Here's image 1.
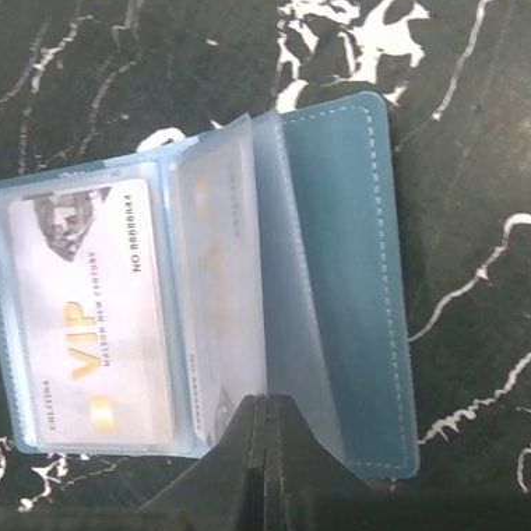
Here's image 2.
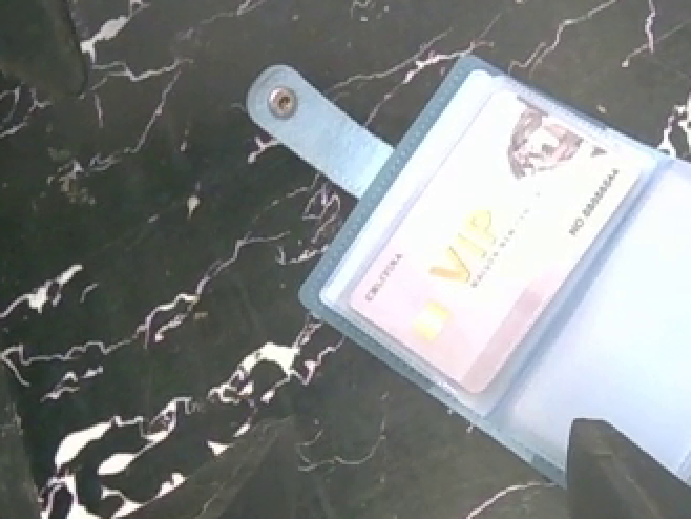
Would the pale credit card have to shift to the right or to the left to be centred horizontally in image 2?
Left
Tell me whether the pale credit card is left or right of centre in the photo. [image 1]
Left
